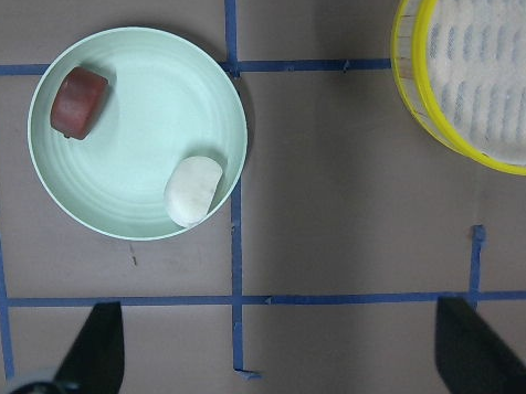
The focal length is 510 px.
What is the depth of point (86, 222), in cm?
48.8
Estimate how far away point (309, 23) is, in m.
0.478
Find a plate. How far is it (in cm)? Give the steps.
Location: (172, 107)
Edge pixels: (28, 134), (246, 134)
Span in pixels = 246 - 28 = 218 px
Real span: about 20.1 cm
Distance from the camera = focal length * real span / span in pixels = 510 * 20.1 / 218 = 47.0 cm
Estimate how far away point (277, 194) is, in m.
0.509
